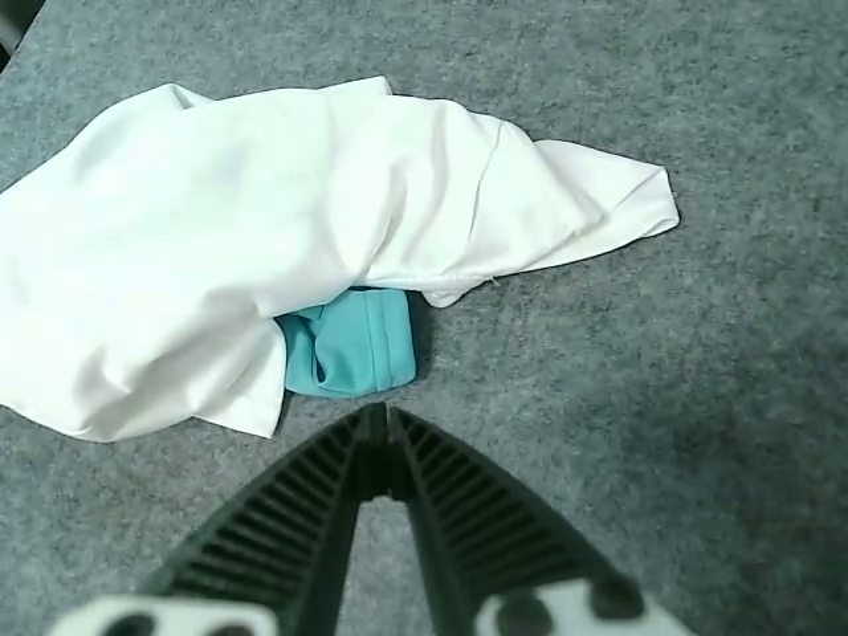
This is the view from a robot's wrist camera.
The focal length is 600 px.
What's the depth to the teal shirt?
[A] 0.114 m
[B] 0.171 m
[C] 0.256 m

C

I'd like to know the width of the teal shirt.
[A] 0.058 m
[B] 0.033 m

A

